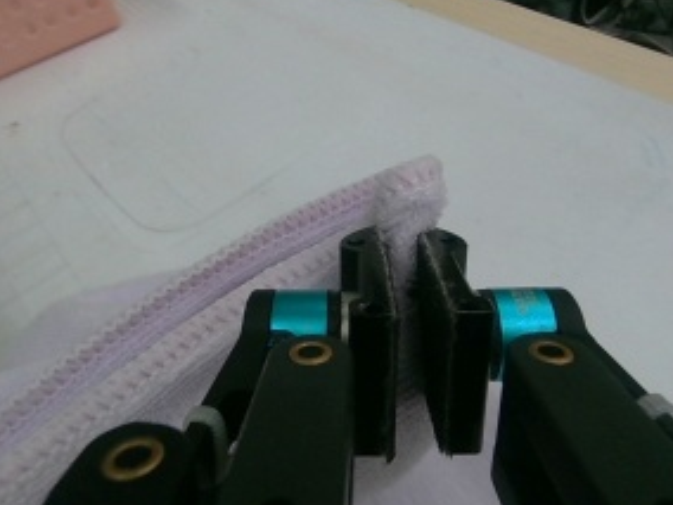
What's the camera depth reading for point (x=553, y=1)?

1531 mm

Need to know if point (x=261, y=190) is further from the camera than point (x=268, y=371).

Yes

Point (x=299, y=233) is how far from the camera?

129 mm

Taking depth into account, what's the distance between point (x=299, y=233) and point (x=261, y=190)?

123 mm

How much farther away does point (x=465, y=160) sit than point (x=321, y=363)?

174 mm

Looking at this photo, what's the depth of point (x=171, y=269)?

222 mm

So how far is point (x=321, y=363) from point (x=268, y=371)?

7 mm

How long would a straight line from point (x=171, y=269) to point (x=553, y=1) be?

1679 mm

